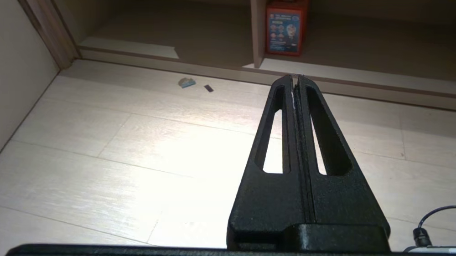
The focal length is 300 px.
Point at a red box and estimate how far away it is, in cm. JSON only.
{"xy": [286, 11], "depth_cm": 105.9}
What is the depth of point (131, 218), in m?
0.770
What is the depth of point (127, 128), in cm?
99.9
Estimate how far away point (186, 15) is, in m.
1.412
